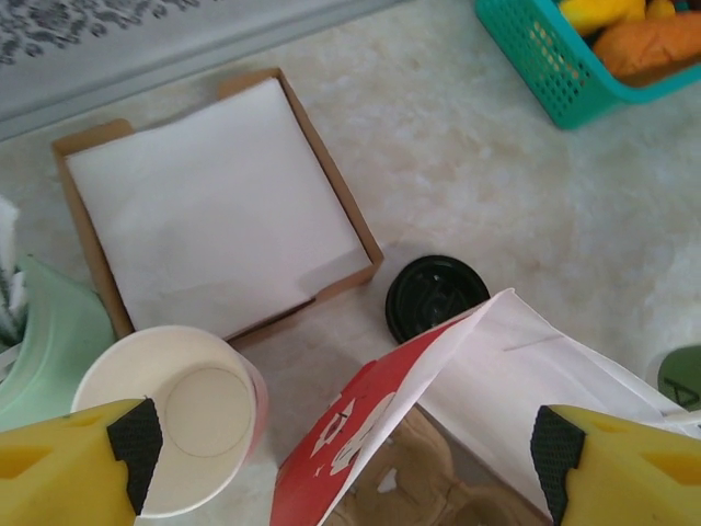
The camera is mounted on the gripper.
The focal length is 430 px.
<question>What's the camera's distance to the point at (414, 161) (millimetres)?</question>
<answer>443</answer>
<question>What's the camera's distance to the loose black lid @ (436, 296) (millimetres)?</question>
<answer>379</answer>
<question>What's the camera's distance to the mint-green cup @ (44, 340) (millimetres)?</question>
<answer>224</answer>
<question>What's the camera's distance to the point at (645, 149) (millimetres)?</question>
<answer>476</answer>
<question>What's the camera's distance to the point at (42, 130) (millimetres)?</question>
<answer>418</answer>
